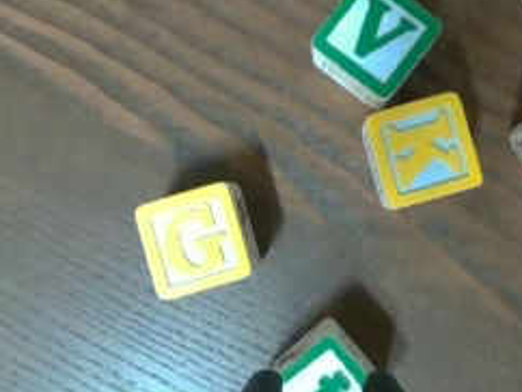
From the look of it, the yellow cube at <423, 156> is 8 in from the camera.
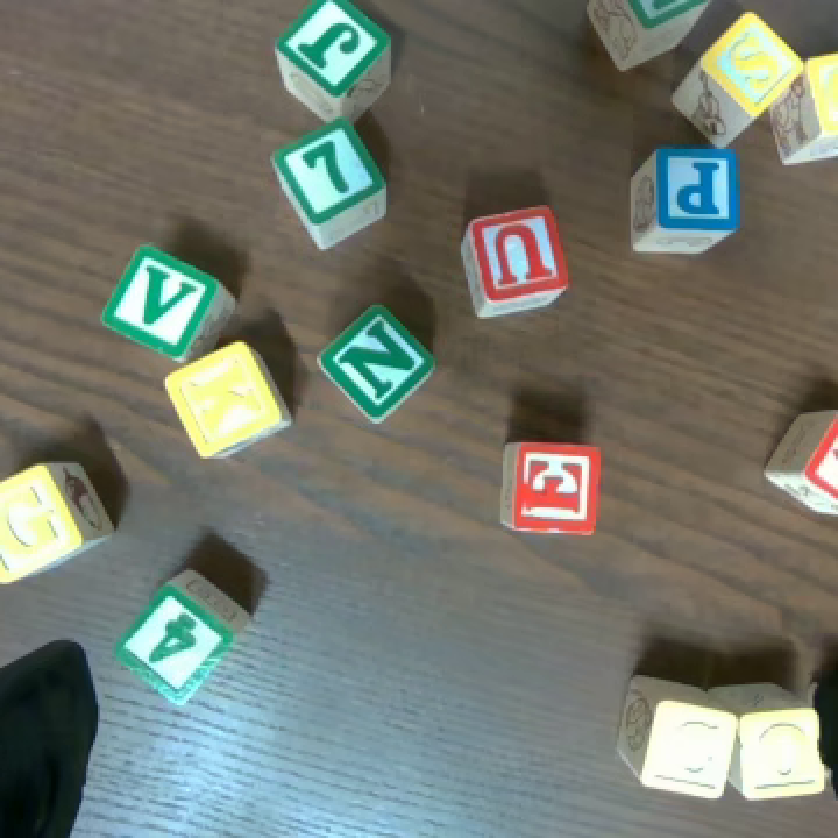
From the look of it, the wooden block at <331, 175> is 10 in from the camera.
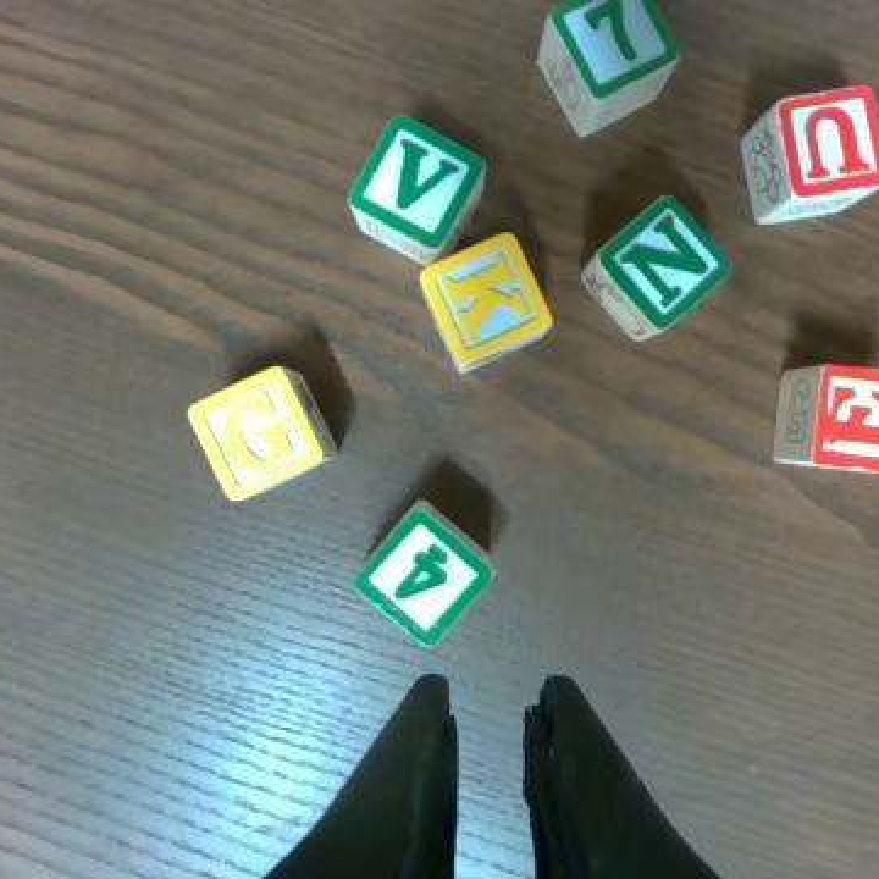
From the look of it, the yellow cube at <477, 284> is 9 in from the camera.
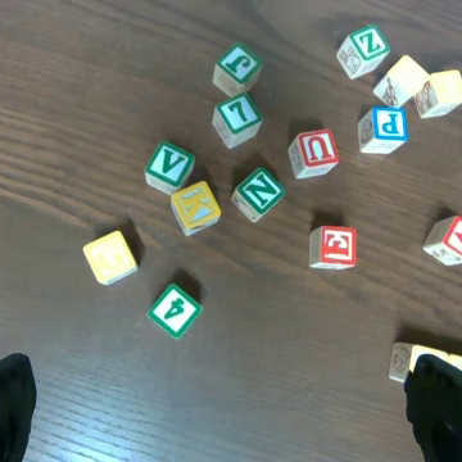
From the look of it, the cube at <108, 256> is 12 in from the camera.
